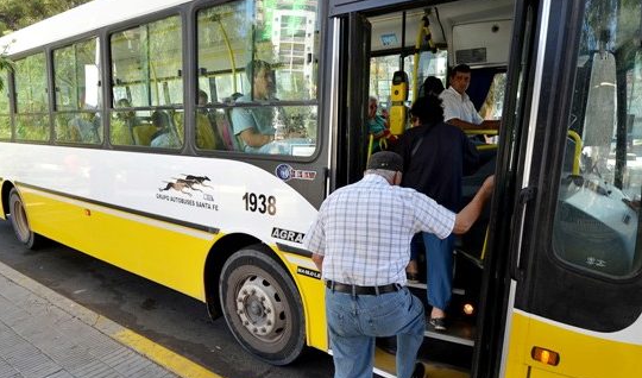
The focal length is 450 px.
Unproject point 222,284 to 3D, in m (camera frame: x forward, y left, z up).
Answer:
(3.54, 0.75, -0.74)

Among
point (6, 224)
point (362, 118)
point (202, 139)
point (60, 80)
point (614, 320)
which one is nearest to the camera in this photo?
point (614, 320)

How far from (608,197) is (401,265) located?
975 mm

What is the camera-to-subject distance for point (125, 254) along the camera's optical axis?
4.36 metres

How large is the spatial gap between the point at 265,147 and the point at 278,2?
935mm

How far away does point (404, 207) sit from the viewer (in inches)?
85.1

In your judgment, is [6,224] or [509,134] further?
[6,224]

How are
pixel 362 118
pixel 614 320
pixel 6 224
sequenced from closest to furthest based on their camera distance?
pixel 614 320, pixel 362 118, pixel 6 224

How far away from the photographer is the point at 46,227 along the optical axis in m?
5.74

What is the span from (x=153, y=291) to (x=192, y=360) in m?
1.65

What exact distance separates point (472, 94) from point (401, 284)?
11.3 ft

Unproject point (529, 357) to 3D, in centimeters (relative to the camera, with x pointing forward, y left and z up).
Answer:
(208, -96, -78)

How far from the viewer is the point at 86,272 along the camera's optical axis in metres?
5.64

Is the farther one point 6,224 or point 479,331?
point 6,224

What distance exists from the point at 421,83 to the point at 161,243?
3.01 m

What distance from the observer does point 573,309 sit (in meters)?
1.95

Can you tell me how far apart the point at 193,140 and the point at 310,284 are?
1458mm

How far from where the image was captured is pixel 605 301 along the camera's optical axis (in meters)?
1.91

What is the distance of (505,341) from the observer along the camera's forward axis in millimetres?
2143

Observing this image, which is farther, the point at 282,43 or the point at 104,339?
the point at 104,339

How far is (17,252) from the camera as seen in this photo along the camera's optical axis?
21.6ft

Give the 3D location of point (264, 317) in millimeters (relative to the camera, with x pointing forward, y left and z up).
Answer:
(3380, 414, -949)

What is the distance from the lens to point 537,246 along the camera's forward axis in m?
2.00
